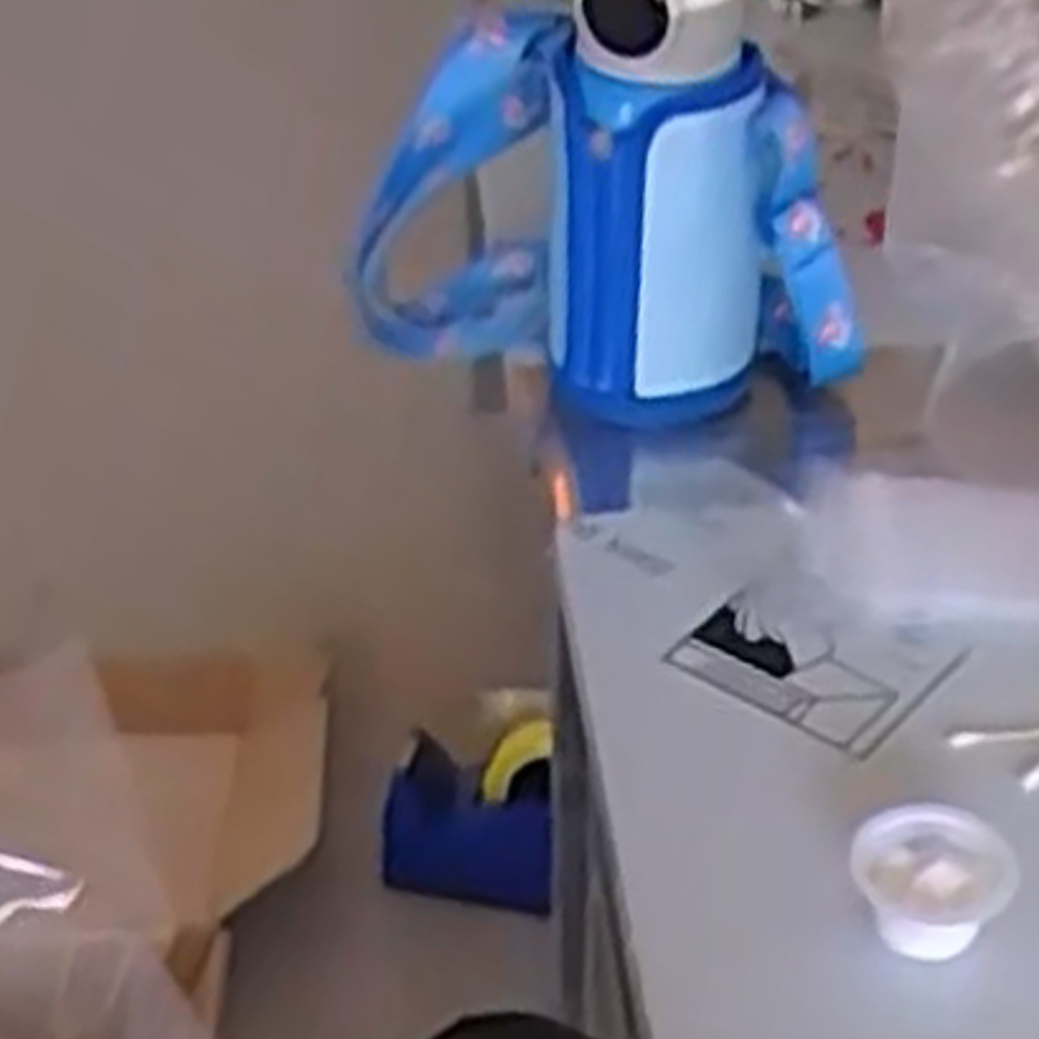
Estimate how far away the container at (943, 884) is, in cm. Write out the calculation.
Opposite edges: (851, 880), (1018, 880)
Real span ~ 5.6 cm
Span in pixels = 1018 - 851 = 167 px
Focal length ~ 1940 px
Depth = focal length * real span / span in pixels = 1940 * 5.6 / 167 = 65.1 cm
